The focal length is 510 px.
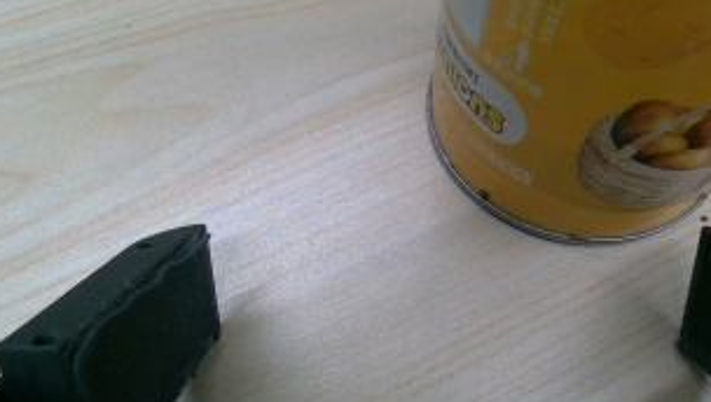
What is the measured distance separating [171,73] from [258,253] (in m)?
0.059

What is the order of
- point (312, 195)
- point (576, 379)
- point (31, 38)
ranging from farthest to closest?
point (31, 38) → point (312, 195) → point (576, 379)

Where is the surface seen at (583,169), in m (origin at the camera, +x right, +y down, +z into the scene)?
(0.040, -0.005, 0.085)

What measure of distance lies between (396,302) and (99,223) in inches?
2.71

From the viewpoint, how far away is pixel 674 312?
0.098 m

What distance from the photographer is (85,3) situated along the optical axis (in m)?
0.155

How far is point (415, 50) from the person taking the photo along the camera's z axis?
0.450 feet

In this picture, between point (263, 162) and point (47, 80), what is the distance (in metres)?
0.064

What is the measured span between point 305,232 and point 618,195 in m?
0.065

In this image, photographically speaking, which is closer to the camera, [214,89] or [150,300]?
[150,300]

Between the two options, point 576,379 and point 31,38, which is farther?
point 31,38

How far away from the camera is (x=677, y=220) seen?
4.19 inches

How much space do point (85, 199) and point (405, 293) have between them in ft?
0.251

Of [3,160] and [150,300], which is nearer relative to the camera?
[150,300]

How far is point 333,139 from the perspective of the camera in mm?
125

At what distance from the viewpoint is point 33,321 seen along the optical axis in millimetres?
63

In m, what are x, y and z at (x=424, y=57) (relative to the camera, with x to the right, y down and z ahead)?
(0.019, -0.038, 0.136)

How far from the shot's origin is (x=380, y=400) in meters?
0.095

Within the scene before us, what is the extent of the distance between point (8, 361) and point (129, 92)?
0.093 metres

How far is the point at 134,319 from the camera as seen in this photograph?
68 mm

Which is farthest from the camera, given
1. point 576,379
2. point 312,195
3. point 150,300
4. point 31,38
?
point 31,38

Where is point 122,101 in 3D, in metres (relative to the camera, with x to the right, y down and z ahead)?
(-0.058, -0.025, 0.136)

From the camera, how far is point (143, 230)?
117 mm
